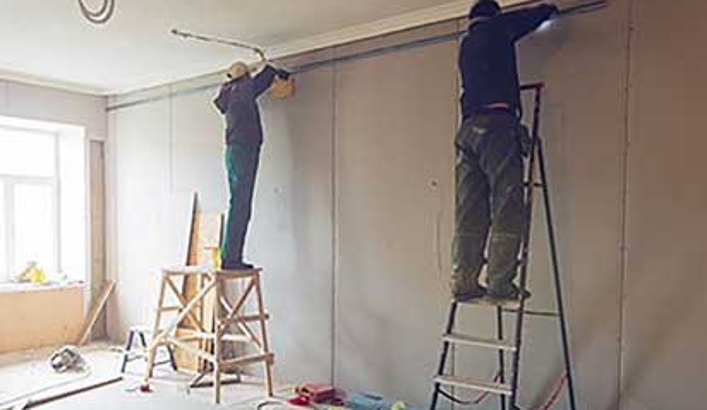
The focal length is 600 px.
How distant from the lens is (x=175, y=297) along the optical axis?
18.1ft

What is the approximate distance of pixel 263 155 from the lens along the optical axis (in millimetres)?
5100

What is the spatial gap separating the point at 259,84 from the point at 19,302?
3.45m

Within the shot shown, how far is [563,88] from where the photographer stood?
346 centimetres

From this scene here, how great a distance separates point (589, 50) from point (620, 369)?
1.75 metres

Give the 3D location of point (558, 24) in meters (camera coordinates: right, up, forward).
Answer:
(1.16, 1.01, 3.48)

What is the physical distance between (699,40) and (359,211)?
2317mm

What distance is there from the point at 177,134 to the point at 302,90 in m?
1.65

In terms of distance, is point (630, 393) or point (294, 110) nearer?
point (630, 393)

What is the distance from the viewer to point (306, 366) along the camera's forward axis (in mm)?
4727

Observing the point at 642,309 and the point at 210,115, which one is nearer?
the point at 642,309

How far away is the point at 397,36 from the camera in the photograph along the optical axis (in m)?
4.21

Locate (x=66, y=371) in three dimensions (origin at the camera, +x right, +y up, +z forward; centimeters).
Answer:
(-256, -149, 528)

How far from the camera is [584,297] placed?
3330 millimetres

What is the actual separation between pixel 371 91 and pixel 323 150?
0.61m

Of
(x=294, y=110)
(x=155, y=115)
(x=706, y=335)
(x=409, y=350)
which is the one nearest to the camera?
(x=706, y=335)

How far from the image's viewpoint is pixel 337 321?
4538 millimetres

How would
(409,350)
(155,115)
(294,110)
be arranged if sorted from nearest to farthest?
(409,350), (294,110), (155,115)

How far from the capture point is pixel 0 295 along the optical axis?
5.81 metres

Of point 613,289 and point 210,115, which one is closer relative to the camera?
point 613,289

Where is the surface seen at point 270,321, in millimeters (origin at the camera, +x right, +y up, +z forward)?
(-700, -989, 5016)

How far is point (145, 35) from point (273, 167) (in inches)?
53.7

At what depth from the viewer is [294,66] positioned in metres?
4.85
